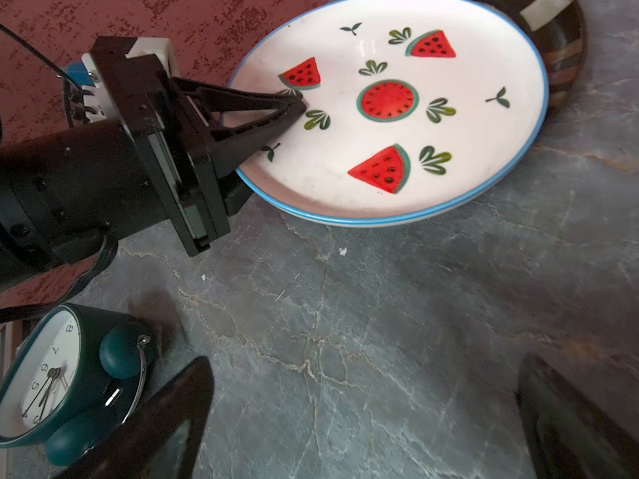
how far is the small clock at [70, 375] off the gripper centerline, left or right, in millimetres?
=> Roughly 201 millimetres to the left for the small clock at [70, 375].
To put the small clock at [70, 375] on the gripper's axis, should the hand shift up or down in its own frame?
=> In gripper coordinates, the vertical direction toward the small clock at [70, 375] is down.
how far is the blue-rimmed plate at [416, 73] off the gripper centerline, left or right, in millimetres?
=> Roughly 44 millimetres to the right for the blue-rimmed plate at [416, 73].
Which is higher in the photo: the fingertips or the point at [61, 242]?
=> The point at [61, 242] is higher in the photo.
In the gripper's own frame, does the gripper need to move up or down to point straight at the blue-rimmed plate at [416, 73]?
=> To aim directly at the blue-rimmed plate at [416, 73], the end effector must shift, in its own frame, up.
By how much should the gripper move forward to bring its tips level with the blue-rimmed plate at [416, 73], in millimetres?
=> Roughly 177 millimetres ahead of the tips.
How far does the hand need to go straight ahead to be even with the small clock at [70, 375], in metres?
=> About 0.084 metres.
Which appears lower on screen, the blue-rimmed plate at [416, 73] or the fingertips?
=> In the photo, the fingertips appear lower than the blue-rimmed plate at [416, 73].
